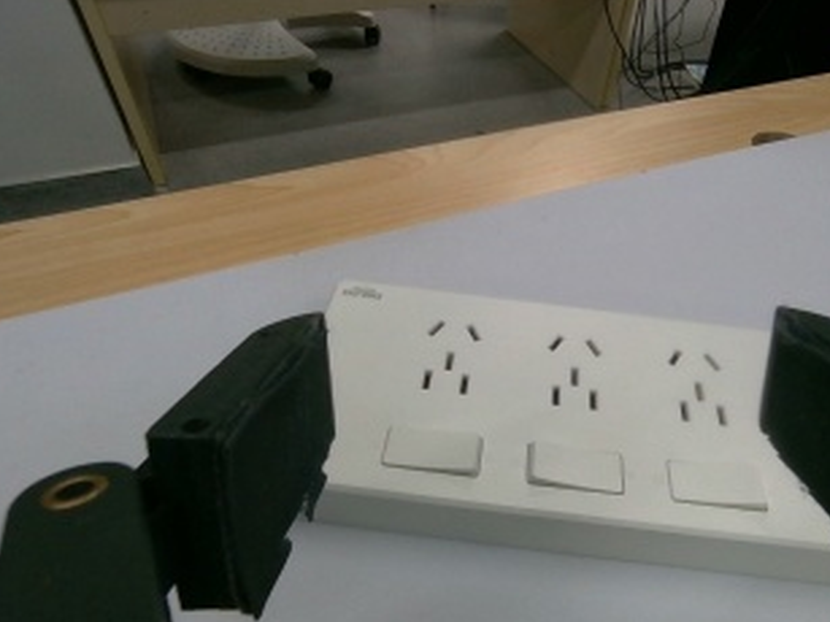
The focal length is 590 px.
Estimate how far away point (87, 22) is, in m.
1.049
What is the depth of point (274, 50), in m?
1.527
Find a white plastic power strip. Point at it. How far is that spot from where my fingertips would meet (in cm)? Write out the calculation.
Where the fingertips would meet: pixel (537, 350), depth ≈ 11.4 cm
White plastic power strip: pixel (547, 428), depth ≈ 19.1 cm
Forward = object depth - fingertip depth = 19.1 - 11.4 = 7.7 cm
Right of the fingertips ≈ 1.0 cm
Down from the fingertips ≈ 3.1 cm
Distance = √(forward² + right² + down²) = √(7.7² + 1.0² + 3.1²) = 8.4 cm
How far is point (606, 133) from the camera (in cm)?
41.1
